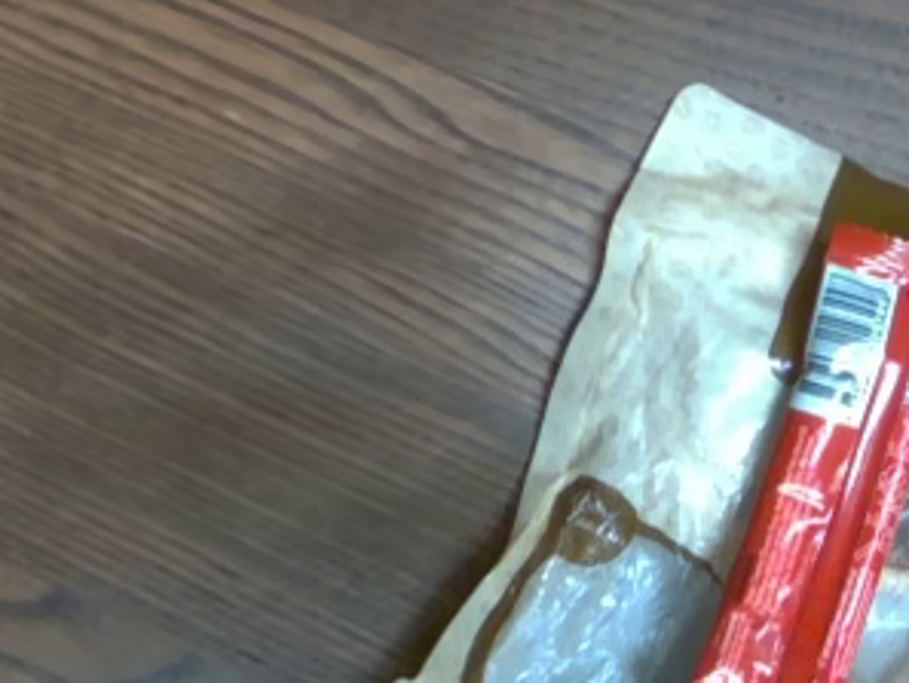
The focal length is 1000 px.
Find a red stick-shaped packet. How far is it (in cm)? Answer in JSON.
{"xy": [901, 295], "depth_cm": 21.2}
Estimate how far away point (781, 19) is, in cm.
25.0
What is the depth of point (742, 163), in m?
0.25
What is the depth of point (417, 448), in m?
0.25
